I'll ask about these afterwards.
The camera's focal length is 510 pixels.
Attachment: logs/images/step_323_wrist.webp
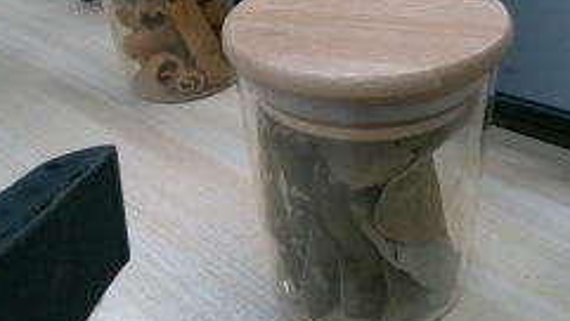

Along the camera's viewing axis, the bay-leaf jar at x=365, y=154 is 11.0cm out.
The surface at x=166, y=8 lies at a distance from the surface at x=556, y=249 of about 18.7cm.
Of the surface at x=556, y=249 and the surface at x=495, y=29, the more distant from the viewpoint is the surface at x=556, y=249.
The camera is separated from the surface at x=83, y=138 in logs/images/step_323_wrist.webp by 24.6cm.
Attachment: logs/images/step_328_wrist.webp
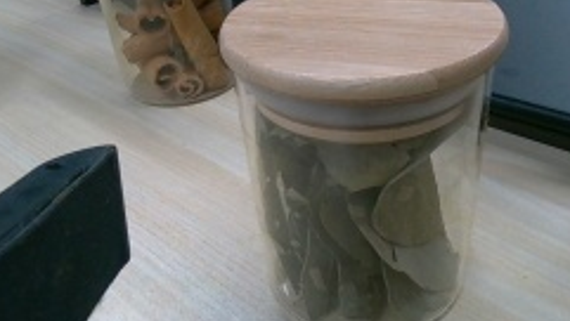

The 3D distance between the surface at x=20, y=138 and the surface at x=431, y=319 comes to 20.9cm.
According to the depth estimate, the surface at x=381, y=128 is 10.6cm from the camera.
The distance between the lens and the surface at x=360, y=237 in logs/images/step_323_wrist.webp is 12.4cm.
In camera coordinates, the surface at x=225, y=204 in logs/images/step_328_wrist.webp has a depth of 20.1cm.
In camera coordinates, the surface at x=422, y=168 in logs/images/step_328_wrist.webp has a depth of 11.4cm.
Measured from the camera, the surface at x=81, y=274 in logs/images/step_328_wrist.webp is 8.2cm away.
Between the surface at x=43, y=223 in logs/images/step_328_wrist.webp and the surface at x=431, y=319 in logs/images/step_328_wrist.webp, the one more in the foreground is the surface at x=43, y=223 in logs/images/step_328_wrist.webp.
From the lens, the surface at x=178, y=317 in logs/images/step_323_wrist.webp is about 15.9cm away.
